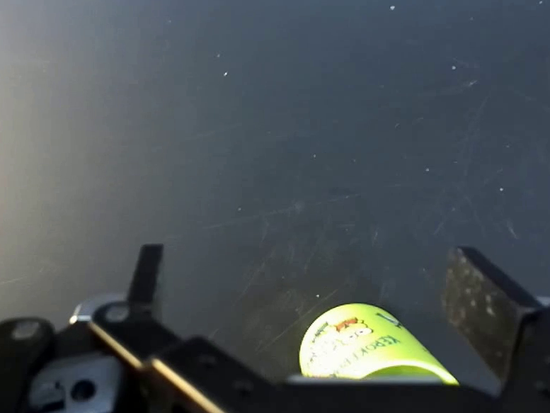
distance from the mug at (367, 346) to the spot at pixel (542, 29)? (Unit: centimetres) 24.8 cm
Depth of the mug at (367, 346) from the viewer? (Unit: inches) 13.0 in
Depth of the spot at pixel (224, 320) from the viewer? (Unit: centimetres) 38.9 cm
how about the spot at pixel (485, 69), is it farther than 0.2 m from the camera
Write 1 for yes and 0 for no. 1
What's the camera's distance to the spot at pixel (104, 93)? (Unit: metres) 0.350 m
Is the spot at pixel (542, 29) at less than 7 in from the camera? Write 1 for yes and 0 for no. 0
